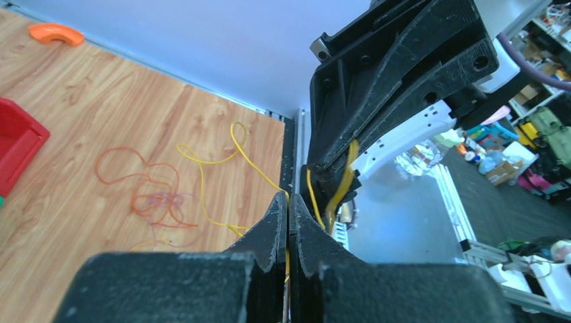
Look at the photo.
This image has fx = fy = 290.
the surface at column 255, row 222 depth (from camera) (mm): 556
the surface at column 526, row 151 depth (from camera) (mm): 3259
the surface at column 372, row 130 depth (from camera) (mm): 167
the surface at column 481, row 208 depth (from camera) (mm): 2646
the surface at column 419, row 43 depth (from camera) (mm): 158
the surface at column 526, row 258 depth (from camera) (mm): 858
